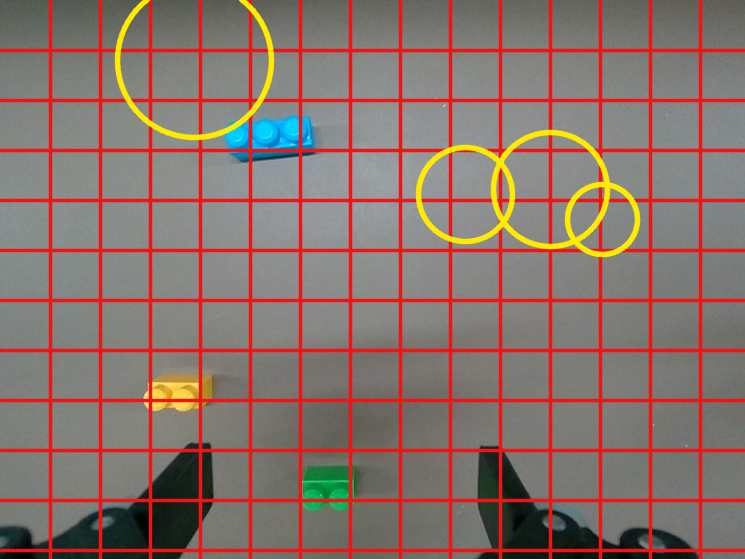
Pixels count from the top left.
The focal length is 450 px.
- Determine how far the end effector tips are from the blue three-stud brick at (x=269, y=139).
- 408 millimetres
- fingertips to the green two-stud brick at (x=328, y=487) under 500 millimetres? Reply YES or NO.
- YES
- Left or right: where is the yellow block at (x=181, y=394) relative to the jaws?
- left
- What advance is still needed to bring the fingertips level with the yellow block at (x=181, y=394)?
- 337 millimetres
